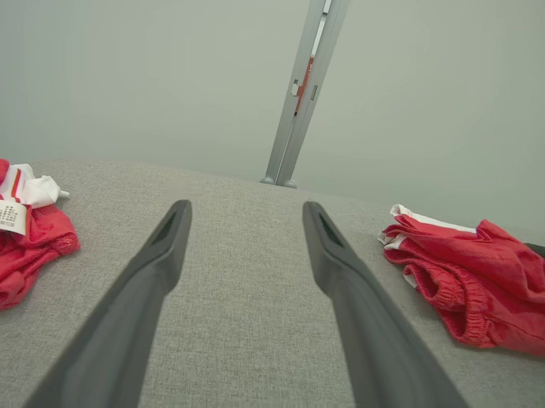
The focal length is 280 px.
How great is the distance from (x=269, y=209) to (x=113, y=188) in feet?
0.68

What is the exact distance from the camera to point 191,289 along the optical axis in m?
0.23

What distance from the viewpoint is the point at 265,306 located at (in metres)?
0.24

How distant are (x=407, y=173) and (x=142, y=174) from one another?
71.2 cm

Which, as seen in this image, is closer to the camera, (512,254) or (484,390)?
(484,390)

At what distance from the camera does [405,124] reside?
74.4cm

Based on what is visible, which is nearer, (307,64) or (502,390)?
(502,390)

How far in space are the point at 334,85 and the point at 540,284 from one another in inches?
21.52

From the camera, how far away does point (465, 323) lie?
268 mm

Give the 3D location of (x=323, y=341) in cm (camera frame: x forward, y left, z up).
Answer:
(23.0, -4.0, -11.0)

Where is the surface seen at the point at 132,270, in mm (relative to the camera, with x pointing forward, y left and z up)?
(71, 37, -18)

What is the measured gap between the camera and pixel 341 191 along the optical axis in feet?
2.72

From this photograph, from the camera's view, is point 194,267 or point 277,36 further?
point 277,36

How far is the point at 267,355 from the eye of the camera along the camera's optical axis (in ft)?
0.68

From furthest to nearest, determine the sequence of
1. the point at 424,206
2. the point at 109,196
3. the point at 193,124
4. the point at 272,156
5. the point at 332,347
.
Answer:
the point at 424,206
the point at 272,156
the point at 193,124
the point at 109,196
the point at 332,347

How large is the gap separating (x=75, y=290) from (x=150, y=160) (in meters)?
0.57

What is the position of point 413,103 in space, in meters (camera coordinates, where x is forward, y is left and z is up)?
(0.718, -0.345, 0.250)

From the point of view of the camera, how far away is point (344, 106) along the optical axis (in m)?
0.70

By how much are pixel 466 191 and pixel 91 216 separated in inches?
37.91

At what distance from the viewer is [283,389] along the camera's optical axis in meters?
0.19

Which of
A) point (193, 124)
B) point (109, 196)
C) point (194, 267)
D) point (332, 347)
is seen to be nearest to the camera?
point (332, 347)

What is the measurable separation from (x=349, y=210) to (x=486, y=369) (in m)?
0.24

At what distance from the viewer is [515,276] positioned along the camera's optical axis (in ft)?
0.84
